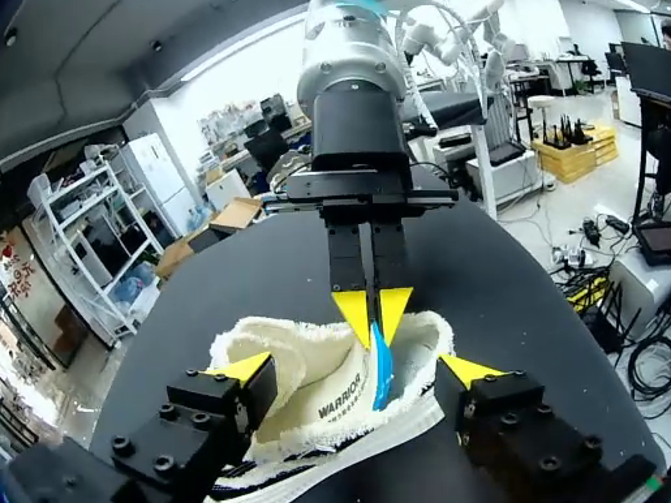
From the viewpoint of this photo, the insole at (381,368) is 5.7 inches away.
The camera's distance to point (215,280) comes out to 19.4 inches.
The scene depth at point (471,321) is 8.1 inches.
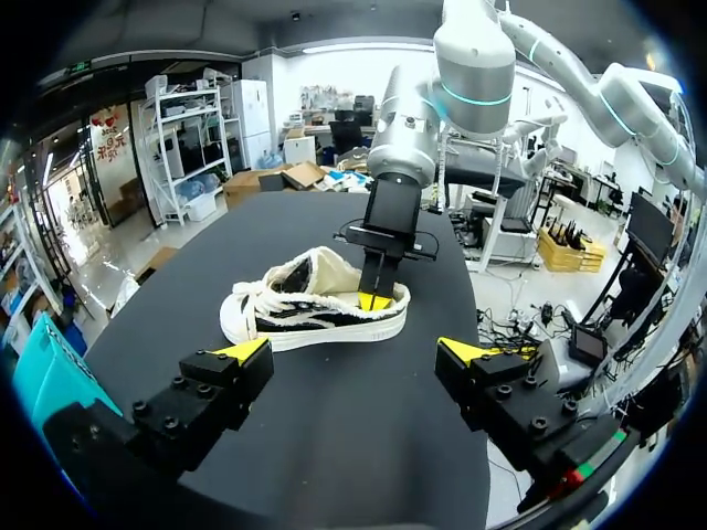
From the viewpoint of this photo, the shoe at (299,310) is 10.1 inches away.
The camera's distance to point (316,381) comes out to 9.7 inches.
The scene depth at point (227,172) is 122.8 inches.
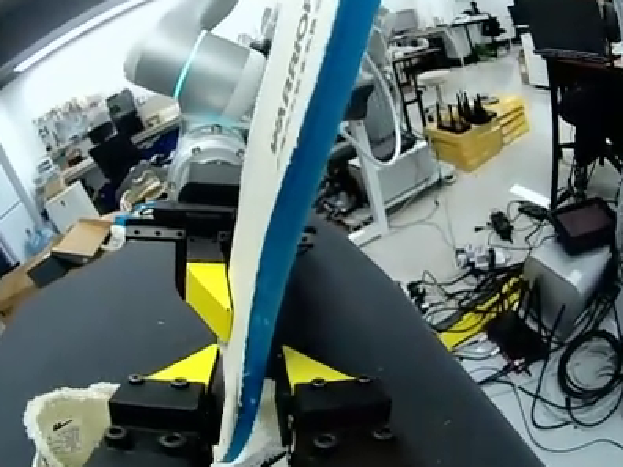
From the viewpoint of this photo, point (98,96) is 142.9 inches away.
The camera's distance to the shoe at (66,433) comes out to 4.7 inches.
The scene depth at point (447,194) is 71.6 inches.
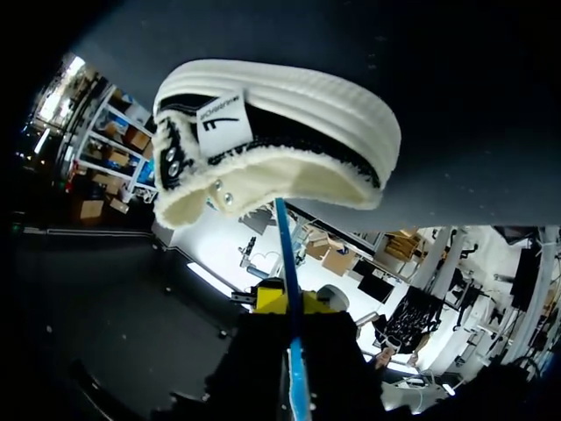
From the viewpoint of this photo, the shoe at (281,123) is 3.2 inches away.
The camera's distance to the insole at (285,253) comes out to 4.1 inches.
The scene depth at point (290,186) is 5.9 inches.
